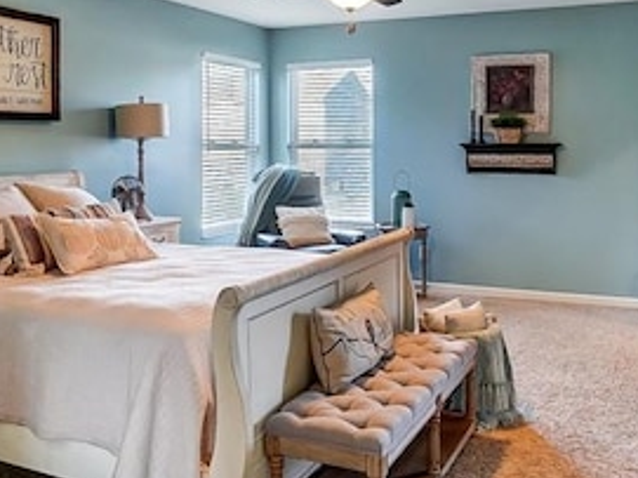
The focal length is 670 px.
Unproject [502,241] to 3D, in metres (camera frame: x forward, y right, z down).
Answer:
(5.80, 1.62, 0.00)

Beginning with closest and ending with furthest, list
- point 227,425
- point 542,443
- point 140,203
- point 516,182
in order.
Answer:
point 227,425 < point 542,443 < point 140,203 < point 516,182

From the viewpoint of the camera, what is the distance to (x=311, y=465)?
2632 millimetres

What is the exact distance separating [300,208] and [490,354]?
8.65 feet

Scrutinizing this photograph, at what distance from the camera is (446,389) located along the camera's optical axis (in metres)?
2.62

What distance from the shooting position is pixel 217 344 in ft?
6.92

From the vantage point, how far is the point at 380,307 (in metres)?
2.76

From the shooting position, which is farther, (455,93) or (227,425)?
(455,93)

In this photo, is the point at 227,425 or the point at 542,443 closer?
the point at 227,425

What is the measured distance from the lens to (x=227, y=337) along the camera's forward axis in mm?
2087

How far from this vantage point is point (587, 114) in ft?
17.5

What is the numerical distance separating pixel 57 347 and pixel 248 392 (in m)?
0.79

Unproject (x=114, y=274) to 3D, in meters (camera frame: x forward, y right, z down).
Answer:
(3.18, -0.92, 0.14)

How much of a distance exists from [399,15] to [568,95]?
164cm

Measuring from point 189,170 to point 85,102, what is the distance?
1213mm

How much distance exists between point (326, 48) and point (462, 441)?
4336 mm

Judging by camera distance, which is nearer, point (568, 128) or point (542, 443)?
point (542, 443)

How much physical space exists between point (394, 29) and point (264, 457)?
4.58m

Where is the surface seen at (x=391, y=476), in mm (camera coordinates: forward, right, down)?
(2653, 288, 878)

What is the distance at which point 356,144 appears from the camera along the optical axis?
6.35 m

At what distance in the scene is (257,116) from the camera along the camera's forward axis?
6.53 meters

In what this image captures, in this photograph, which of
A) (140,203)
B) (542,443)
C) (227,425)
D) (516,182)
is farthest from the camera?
(516,182)

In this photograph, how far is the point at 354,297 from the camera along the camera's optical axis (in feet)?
9.13
